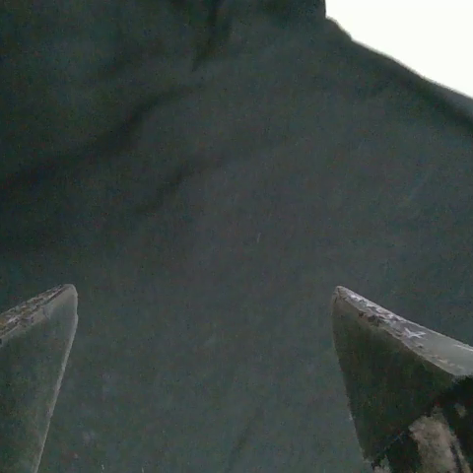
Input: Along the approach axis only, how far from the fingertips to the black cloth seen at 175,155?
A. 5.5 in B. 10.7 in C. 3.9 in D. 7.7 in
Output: C.
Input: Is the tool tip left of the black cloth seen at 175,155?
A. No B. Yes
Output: A.
